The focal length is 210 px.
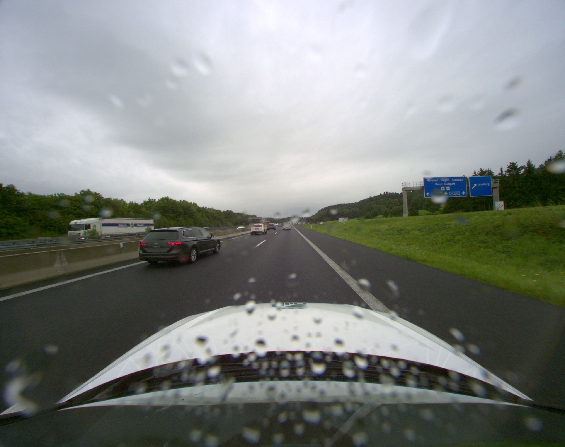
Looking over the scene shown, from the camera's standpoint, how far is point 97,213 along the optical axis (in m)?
56.1

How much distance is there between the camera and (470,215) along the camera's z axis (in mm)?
17024

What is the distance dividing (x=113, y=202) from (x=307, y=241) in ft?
240

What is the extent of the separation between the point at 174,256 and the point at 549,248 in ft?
41.4

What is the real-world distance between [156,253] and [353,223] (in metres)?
36.9

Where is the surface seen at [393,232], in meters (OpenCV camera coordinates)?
(9.54, 0.92, 18.76)

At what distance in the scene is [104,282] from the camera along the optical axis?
579 centimetres

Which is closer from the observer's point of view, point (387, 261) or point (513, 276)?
point (513, 276)

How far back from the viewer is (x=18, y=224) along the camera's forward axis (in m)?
40.9

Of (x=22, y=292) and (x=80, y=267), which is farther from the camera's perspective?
(x=80, y=267)

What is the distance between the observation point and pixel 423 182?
41.7 meters

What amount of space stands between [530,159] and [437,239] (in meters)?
80.1

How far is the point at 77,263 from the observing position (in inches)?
282

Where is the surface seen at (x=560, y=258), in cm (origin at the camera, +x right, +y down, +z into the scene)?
(847, 112, 652)

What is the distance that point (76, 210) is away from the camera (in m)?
52.3

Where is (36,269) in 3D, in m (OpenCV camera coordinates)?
(-7.18, 1.32, 6.07)

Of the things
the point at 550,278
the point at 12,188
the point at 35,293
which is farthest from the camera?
the point at 12,188

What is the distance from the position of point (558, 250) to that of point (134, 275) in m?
13.5

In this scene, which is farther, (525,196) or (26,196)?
(525,196)

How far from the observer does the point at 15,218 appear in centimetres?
4058

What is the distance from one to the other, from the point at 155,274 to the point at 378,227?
73.7 ft

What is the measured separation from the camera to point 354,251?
1124 centimetres

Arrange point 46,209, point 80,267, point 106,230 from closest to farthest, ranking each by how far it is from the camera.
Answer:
point 80,267
point 106,230
point 46,209
